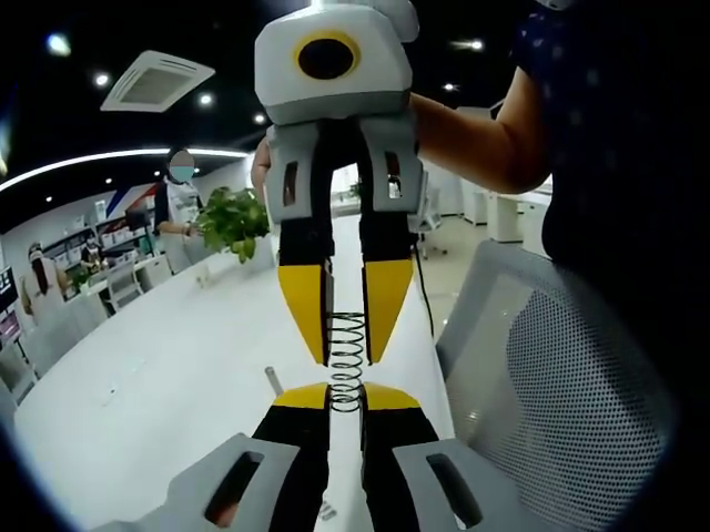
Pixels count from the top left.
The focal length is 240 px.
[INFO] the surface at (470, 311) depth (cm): 26.9
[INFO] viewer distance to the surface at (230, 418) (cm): 22.9
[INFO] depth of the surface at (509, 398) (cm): 16.2
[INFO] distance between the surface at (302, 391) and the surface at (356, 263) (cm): 63.7
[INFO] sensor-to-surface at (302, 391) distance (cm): 9.0
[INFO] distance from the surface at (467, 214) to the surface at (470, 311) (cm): 479.7
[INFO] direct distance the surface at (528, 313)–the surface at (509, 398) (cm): 8.5
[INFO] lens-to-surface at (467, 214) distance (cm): 428.6
